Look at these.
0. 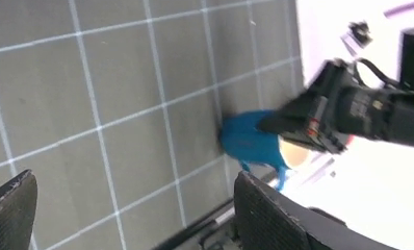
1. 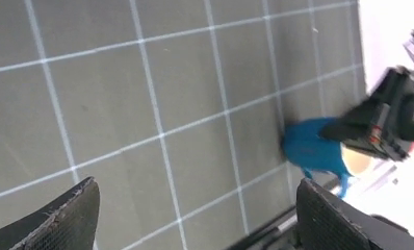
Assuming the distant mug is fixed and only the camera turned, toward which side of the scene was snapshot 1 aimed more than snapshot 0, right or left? left
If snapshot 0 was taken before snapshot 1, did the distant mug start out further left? yes
